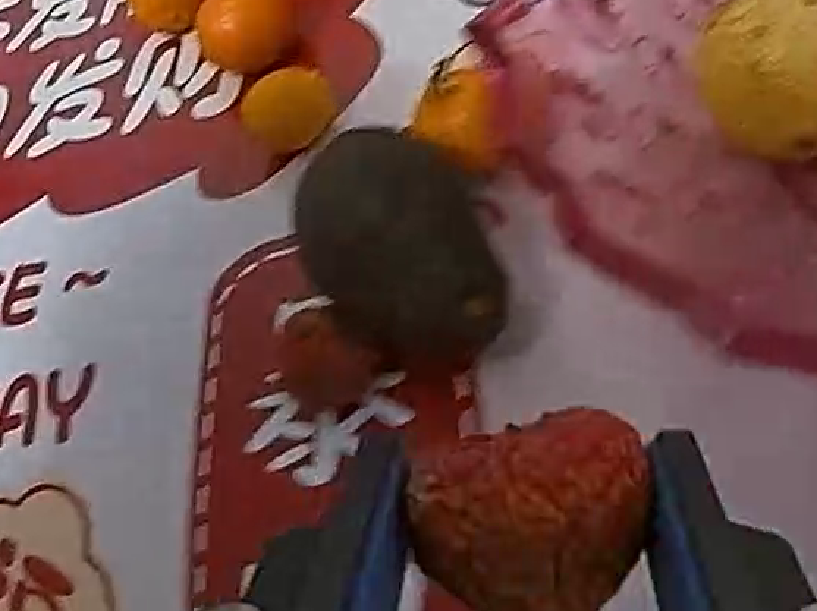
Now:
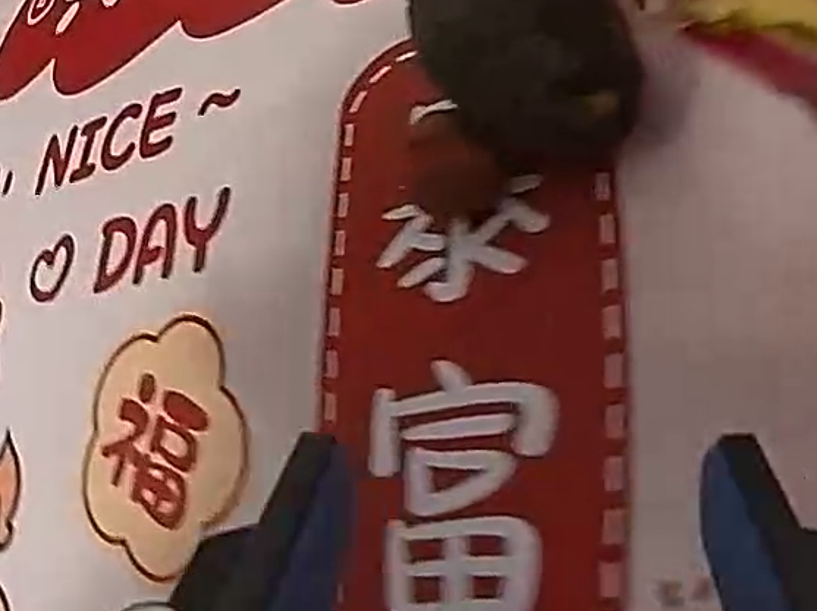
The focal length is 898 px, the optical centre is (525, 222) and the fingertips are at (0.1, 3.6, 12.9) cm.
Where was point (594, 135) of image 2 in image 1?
[467, 336]
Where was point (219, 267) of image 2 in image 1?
[82, 441]
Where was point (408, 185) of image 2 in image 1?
[276, 375]
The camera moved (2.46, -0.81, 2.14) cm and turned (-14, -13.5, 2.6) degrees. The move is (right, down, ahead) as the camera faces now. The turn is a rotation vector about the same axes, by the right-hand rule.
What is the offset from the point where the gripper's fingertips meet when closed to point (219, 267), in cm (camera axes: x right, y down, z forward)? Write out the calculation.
Match in image 1: (82, 441)
Lens distortion: too large to triangulate
Estimated depth ≈ 30.2 cm
Right of the camera ≈ -10.7 cm
Down from the camera ≈ 1.6 cm
Offset = (right, down, depth) - fingertips = (-10.7, 1.6, 30.2) - (0.1, 3.6, 12.9) = (-10.8, -2.0, 17.3) cm
Is that point where the fingertips would close? no
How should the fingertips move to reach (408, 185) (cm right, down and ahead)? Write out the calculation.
Match in image 1: (276, 375)
Lens distortion: too large to triangulate
Estimated depth ≈ 28.1 cm
Right of the camera = (x - centre x) * depth / focal length = (408 - 525) * 28.1 / 898 = -3.7 cm
Down from the camera = (y - centre y) * depth / focal length = (185 - 222) * 28.1 / 898 = -1.2 cm
Offset = (right, down, depth) - fingertips = (-3.7, -1.2, 28.1) - (0.1, 3.6, 12.9) = (-3.8, -4.8, 15.2) cm
Is that point where the fingertips would close? no
